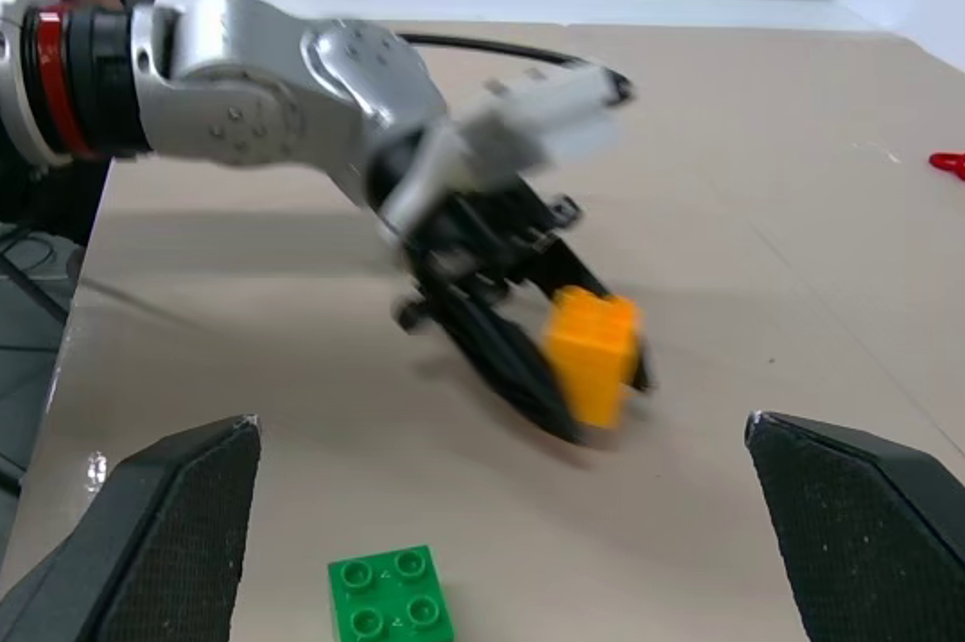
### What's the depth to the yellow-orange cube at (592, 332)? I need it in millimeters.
268 mm

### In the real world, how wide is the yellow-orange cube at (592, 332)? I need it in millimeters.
35 mm

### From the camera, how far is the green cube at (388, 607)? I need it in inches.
7.7 in

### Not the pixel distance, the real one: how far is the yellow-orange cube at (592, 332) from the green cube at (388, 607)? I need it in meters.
0.129 m

